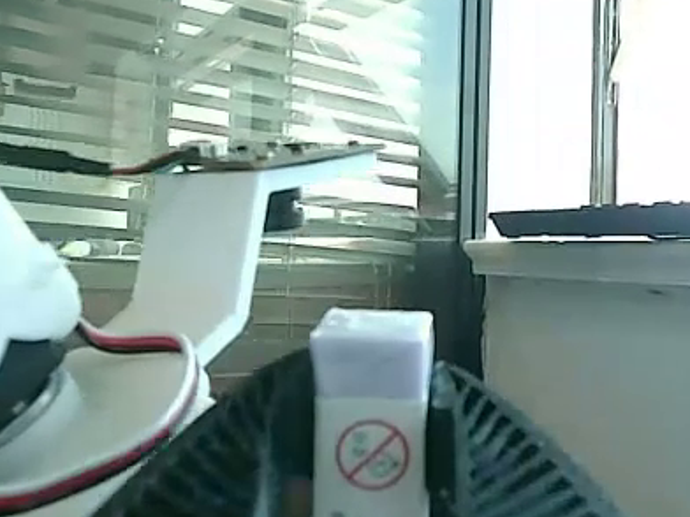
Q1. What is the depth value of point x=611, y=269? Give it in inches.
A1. 21.6 in

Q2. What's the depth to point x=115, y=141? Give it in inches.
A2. 24.6 in

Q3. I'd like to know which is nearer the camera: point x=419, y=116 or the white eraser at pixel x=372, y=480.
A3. the white eraser at pixel x=372, y=480

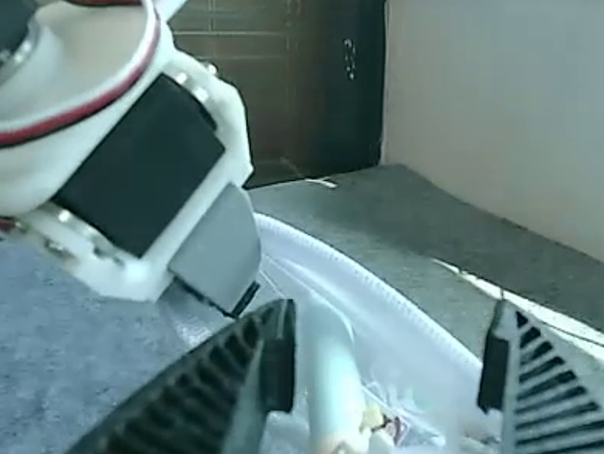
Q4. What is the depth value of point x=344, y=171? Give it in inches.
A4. 30.6 in

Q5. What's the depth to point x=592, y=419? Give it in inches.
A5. 3.7 in

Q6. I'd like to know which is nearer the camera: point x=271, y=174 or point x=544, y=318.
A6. point x=544, y=318

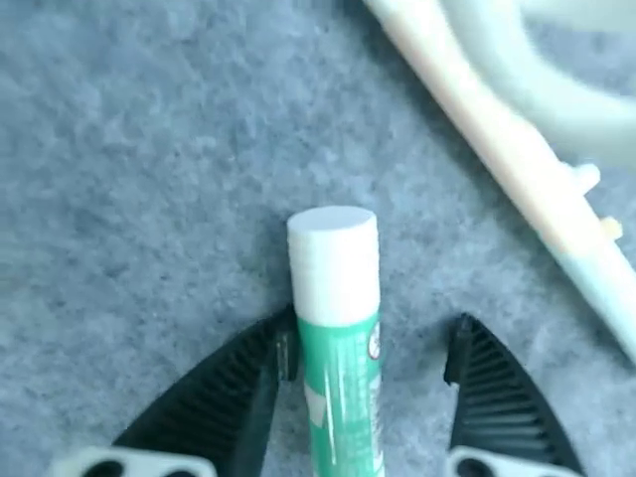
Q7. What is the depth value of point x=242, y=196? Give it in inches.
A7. 4.1 in

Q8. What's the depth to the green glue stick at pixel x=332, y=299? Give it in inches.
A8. 3.8 in

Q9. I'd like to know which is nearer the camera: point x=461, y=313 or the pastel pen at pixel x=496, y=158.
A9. the pastel pen at pixel x=496, y=158

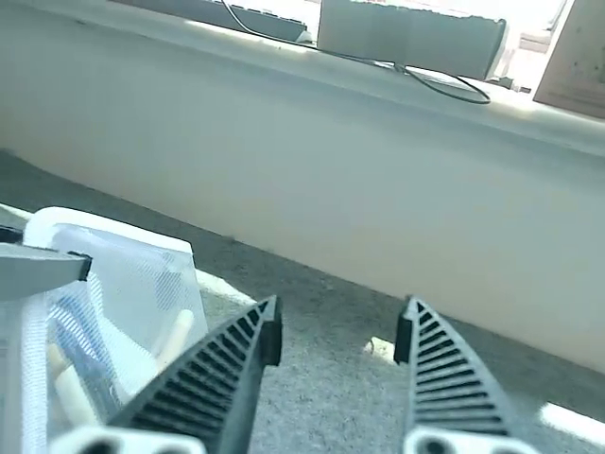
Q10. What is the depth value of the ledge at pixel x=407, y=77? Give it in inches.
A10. 15.9 in

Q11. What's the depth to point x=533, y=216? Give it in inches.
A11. 17.3 in

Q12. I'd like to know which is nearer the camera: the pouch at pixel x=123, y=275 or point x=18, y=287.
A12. point x=18, y=287

